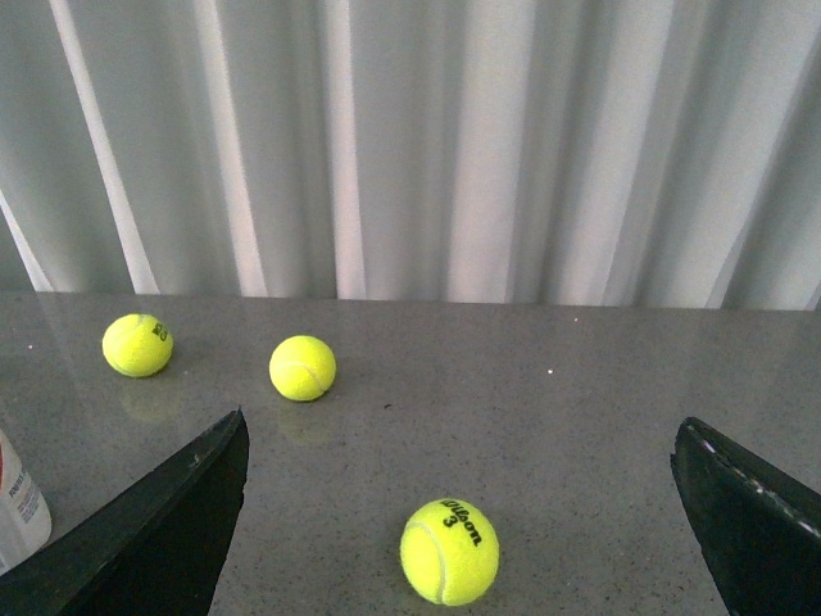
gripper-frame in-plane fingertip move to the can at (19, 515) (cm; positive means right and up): (-28, -23)
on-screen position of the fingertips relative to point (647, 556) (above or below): above
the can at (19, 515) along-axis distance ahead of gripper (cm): 16
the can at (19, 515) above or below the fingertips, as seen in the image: below
